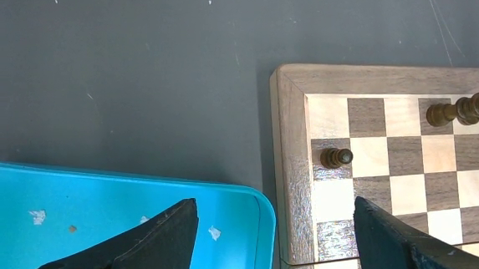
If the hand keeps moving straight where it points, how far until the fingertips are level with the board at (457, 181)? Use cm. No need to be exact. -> 8 centimeters.
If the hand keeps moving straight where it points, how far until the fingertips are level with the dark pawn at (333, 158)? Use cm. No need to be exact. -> 7 centimeters.
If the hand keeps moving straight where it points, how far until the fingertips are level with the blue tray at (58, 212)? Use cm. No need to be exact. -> 3 centimeters.
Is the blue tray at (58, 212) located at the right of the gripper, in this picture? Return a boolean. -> False
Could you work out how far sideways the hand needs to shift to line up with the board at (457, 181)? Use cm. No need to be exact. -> Right 15 centimeters.
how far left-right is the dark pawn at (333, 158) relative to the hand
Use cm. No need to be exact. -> Right 4 centimeters.
